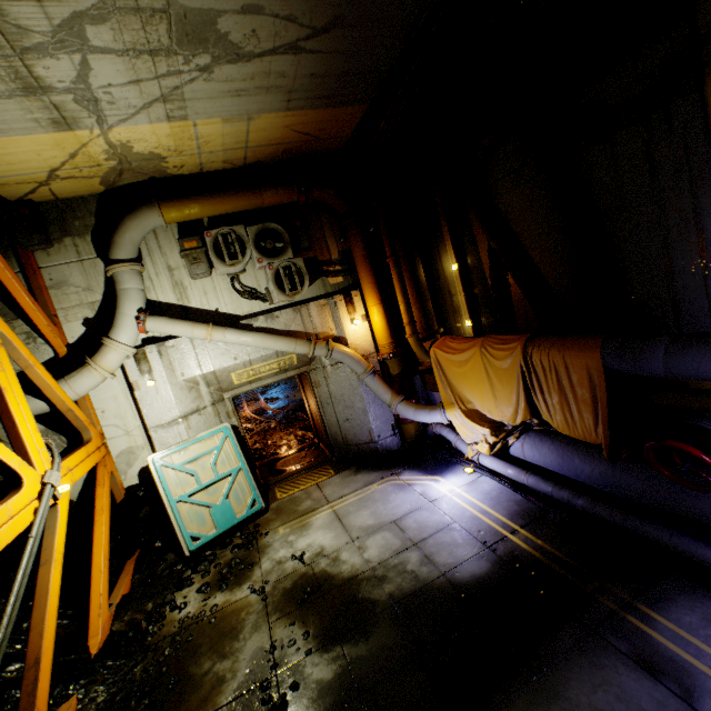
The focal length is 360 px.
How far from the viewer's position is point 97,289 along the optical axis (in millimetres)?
7055

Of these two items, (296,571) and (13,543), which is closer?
(296,571)

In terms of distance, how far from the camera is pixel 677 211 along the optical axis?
170 inches

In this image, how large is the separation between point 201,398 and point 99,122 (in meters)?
4.99

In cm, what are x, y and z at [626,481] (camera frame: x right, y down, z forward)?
(351, 164, 461)

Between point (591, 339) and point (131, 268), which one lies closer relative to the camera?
point (591, 339)

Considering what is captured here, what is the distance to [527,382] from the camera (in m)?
5.73

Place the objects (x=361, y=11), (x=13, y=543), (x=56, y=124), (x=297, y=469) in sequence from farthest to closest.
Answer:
(x=297, y=469) → (x=13, y=543) → (x=56, y=124) → (x=361, y=11)

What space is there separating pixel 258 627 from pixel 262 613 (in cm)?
21

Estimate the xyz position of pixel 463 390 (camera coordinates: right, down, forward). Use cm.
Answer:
(217, 70, 714)

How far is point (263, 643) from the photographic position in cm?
439

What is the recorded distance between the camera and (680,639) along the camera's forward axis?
321 cm

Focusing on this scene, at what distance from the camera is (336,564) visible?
541cm

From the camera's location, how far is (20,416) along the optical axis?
476cm

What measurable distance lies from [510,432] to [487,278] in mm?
3241

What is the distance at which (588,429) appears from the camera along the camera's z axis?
5.01 metres

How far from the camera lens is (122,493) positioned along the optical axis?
713 cm

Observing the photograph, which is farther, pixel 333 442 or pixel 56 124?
pixel 333 442

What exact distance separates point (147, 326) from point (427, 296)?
6025 mm

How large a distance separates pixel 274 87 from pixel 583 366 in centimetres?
599

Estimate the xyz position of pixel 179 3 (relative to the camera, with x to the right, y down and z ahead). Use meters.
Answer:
(-1.83, -3.65, 3.69)

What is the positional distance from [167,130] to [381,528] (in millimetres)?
7345

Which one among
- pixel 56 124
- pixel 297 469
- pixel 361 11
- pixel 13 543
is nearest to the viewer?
pixel 361 11
